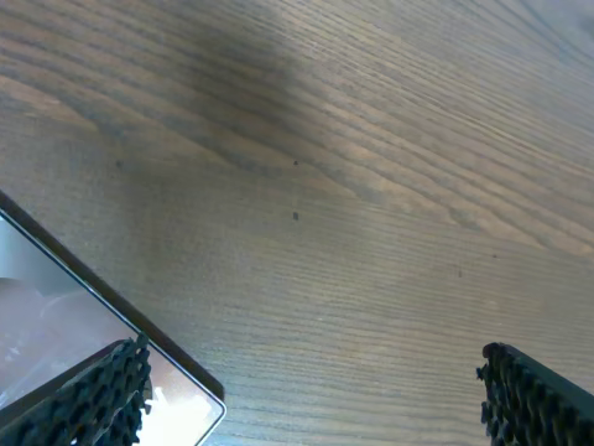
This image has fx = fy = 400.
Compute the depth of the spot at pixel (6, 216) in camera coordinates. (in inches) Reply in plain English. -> Looking through the camera, the spot at pixel (6, 216) is about 7.8 in away.
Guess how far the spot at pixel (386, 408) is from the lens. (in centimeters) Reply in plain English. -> Relative to the camera, the spot at pixel (386, 408) sits at a depth of 26.1 cm.
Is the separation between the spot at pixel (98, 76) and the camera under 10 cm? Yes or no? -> No
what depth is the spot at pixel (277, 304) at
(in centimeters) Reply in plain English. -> The distance from the camera to the spot at pixel (277, 304) is 24.7 cm.
